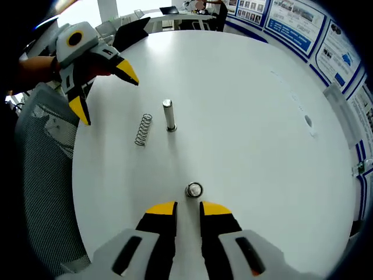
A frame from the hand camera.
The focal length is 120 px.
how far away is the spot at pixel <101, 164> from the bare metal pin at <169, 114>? 0.138 metres.
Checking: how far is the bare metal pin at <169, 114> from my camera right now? 0.154 metres.
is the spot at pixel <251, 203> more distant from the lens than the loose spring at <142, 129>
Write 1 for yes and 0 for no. 0
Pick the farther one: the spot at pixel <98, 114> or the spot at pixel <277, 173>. The spot at pixel <98, 114>.
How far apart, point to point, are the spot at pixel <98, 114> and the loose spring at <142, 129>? 0.121 metres.
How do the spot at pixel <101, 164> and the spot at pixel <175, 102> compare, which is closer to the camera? The spot at pixel <101, 164>.
